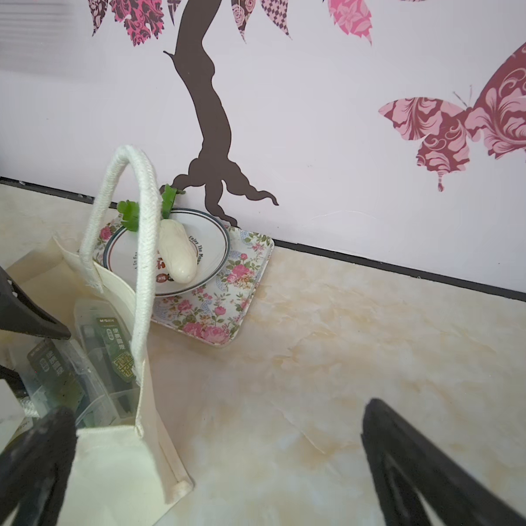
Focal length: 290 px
> Which side of the fingers is the floral tray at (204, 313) on, and how far over? Report lengths in millimetres.
Estimate: 23 millimeters to the left.
> Tell me the sideways offset of the rimmed plate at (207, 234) relative to the end effector. Report lengths in millimetres.
Roughly 23 millimeters to the left for the rimmed plate.
> Right or left: which way to slide the gripper toward the white radish?
That's left.
